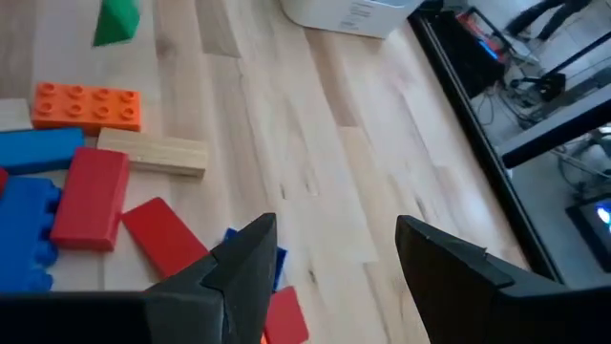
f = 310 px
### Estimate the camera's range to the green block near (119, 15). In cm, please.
19.7 cm from the camera.

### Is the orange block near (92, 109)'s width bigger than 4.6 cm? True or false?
False

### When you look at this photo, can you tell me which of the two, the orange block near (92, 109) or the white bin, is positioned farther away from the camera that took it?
I'd go with the white bin.

